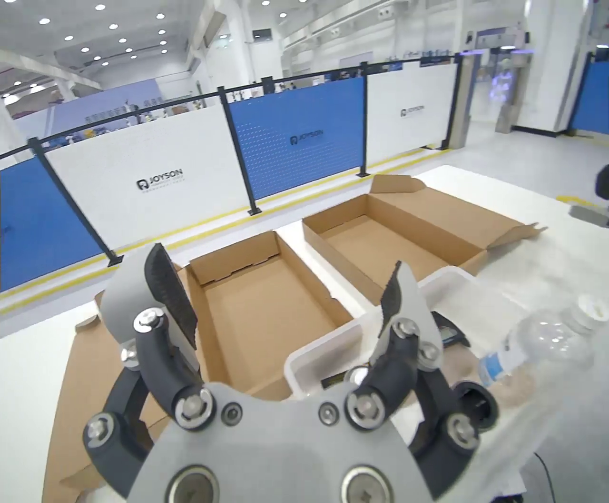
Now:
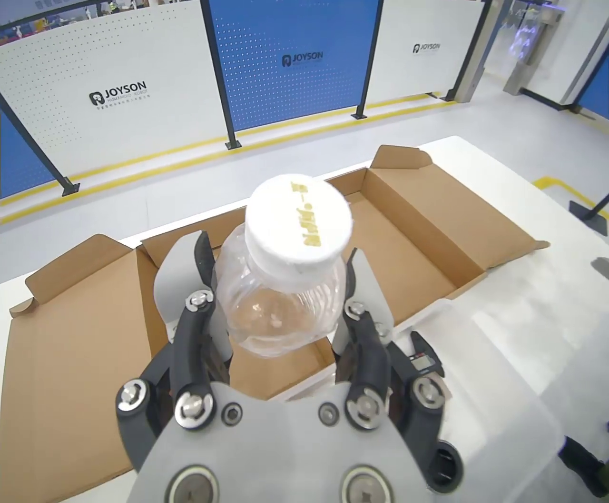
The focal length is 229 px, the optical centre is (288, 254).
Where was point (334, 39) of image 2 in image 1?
[331, 118]
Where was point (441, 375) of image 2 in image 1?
[466, 345]
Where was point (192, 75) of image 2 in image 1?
[219, 161]
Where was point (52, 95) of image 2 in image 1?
[105, 184]
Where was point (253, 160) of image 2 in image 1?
[272, 221]
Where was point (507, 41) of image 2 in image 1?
[486, 89]
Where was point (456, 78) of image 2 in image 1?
[447, 130]
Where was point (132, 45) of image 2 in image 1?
[171, 142]
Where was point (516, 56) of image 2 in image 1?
[499, 100]
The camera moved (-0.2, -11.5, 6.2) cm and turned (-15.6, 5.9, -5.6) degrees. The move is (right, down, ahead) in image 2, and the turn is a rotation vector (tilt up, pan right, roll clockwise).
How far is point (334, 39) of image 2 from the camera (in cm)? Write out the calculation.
Match in image 1: (331, 118)
Lens distortion: too large to triangulate
Depth ≈ 191.3 cm
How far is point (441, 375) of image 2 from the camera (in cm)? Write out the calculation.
Match in image 1: (466, 345)
Lens distortion: too large to triangulate
Depth ≈ 32.5 cm
